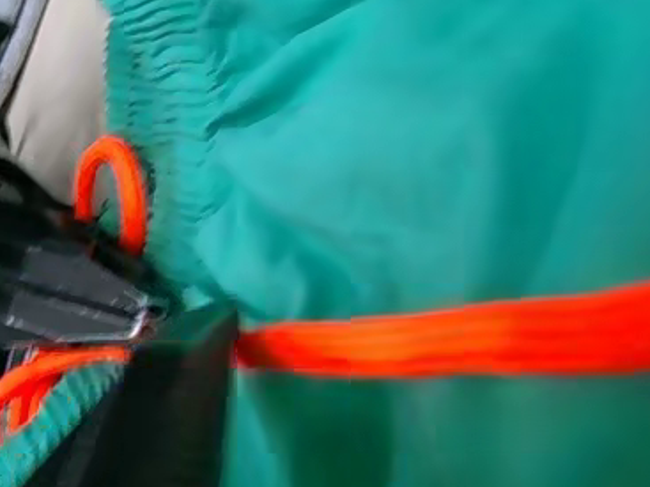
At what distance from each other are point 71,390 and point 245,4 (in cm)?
8.5

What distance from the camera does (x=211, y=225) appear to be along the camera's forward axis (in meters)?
0.139

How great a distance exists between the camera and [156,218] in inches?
6.37

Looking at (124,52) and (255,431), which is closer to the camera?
(255,431)

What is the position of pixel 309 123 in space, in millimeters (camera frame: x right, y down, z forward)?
(-2, -20, 117)

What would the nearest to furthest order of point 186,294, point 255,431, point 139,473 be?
point 139,473 → point 255,431 → point 186,294

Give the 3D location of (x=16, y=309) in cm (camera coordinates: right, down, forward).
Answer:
(-7.3, 1.6, 16.8)

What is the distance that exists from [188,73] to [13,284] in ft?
0.220

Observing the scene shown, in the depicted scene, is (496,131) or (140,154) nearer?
(496,131)

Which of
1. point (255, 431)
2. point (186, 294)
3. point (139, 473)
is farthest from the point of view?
point (186, 294)

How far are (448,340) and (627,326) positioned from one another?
0.018m

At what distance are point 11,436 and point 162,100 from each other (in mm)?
81

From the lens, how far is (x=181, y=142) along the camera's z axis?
0.513 feet

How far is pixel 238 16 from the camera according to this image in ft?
0.451

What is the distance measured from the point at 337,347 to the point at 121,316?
7.7 cm

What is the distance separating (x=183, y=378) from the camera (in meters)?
0.078

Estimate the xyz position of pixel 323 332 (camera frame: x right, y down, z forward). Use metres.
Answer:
(0.000, 0.012, 0.093)

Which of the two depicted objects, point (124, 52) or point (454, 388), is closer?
point (454, 388)

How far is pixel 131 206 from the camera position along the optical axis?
17.1 centimetres

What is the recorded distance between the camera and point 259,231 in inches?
4.85

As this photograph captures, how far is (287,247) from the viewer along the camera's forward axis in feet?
0.383

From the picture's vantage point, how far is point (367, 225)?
0.101 metres
